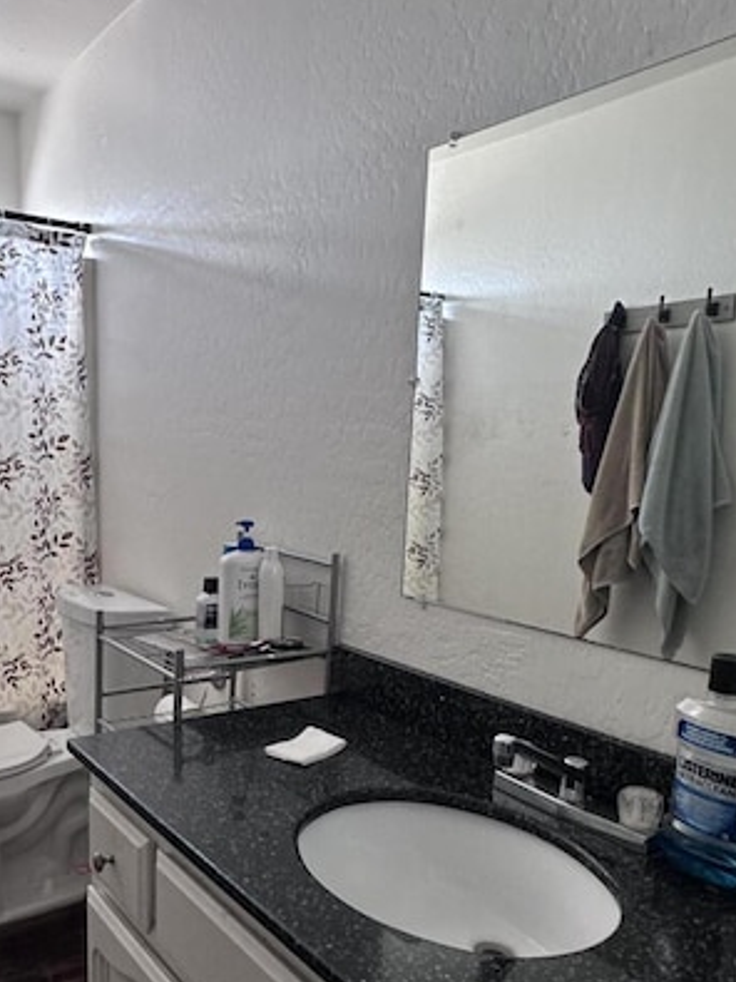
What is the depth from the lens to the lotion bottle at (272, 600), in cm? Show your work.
Edge pixels: (271, 546), (269, 643)
Actual size across the line of sight: about 19.1 cm
Apparent size = sqrt((271 - 269)^2 + (643 - 546)^2) = 97 px
Focal length: about 850 px
Depth = focal length * actual size / apparent size = 850 * 19.1 / 97 = 167.4 cm
